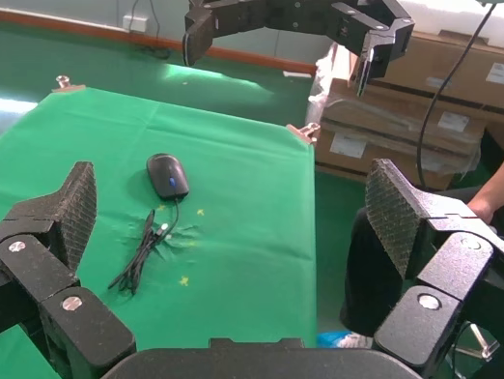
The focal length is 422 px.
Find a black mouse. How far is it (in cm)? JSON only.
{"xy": [168, 175], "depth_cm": 68.9}
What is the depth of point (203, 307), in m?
0.520
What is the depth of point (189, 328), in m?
0.495
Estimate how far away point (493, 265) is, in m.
0.105
